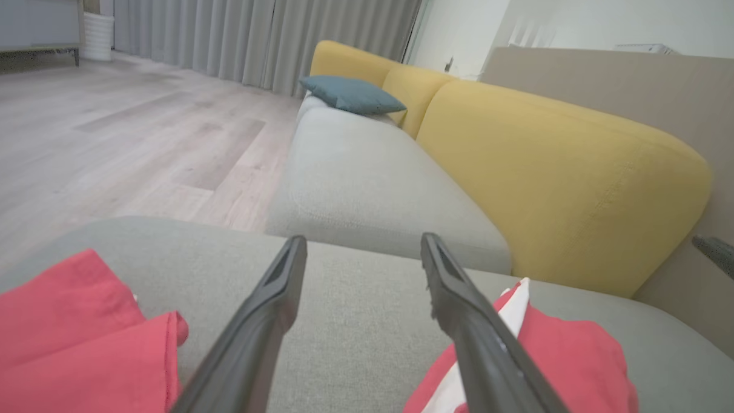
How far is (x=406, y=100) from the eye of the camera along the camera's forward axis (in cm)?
186.8

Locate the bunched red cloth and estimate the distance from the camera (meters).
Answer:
(66, 344), 0.163 meters

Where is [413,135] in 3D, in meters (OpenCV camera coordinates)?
(0.261, -0.394, 1.670)

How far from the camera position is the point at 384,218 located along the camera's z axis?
0.62 metres

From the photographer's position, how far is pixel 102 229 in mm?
336

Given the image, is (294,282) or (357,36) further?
(357,36)

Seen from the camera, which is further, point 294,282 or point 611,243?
point 611,243

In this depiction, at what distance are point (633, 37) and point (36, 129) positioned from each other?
8.253ft

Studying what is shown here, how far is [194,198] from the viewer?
1082 mm

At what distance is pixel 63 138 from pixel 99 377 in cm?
158.4

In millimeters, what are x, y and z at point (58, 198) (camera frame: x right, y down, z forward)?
(-955, -25, 857)

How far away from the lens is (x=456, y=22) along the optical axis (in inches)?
87.02

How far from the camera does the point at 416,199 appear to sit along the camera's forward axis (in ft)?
2.32

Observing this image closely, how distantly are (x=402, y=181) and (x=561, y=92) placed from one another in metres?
0.85

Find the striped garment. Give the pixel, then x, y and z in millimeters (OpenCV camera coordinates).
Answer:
(580, 361), at (215, 157, 286)

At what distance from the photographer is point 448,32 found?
232.3cm

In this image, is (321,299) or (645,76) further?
(645,76)

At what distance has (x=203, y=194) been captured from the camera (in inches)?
44.14

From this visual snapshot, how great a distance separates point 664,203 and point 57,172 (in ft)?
5.70
